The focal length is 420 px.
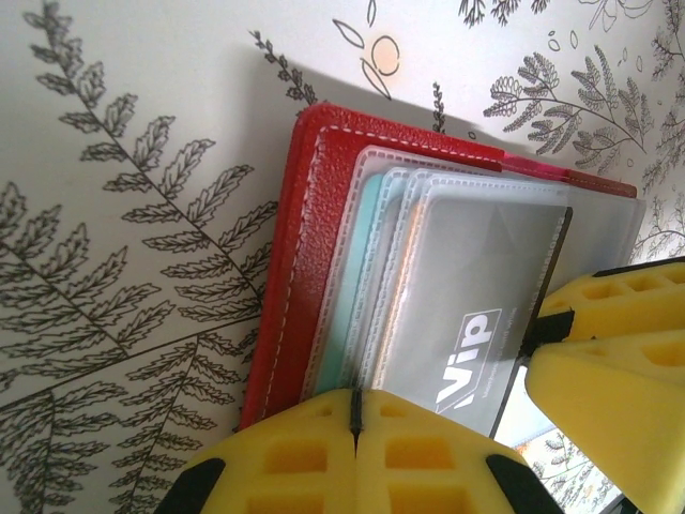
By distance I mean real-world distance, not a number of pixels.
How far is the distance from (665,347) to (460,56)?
0.272 feet

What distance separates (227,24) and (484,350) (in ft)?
0.31

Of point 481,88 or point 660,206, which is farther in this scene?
point 660,206

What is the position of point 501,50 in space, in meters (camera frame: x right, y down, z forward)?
(0.039, -0.051, 0.103)

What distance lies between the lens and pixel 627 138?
0.517 feet

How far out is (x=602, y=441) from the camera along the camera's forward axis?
0.315 ft

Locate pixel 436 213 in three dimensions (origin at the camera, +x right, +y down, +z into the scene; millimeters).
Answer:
(17, -9, 81)

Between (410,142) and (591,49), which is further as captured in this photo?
(591,49)

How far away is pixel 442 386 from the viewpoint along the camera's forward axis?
0.340 feet

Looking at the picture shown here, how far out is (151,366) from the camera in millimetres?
72

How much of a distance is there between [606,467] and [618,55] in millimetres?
126

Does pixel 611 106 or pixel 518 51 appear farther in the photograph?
pixel 611 106

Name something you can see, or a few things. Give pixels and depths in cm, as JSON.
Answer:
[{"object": "red card holder", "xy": [306, 236], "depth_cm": 7.0}, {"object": "grey Vip card", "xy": [482, 289], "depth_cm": 10.0}]

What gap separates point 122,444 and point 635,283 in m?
0.14

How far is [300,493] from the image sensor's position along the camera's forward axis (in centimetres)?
5.8

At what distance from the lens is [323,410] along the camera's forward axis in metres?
0.08

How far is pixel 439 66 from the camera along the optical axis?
3.64 inches

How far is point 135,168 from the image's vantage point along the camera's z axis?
6.2cm
